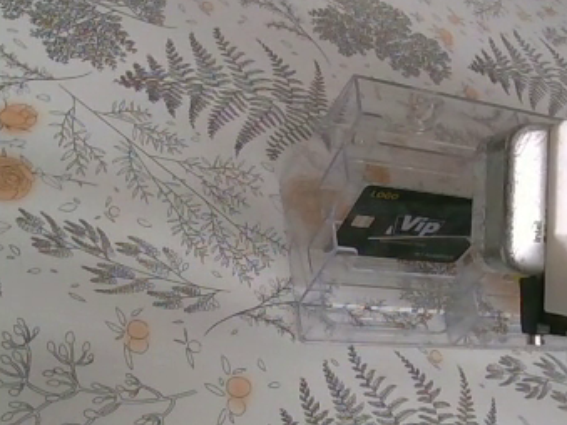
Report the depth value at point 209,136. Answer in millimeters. 398 mm
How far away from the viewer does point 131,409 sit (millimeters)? 295 mm
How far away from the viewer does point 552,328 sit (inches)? 7.0 in
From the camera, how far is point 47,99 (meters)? 0.367 m
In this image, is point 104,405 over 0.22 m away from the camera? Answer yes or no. yes
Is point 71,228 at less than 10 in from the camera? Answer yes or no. no
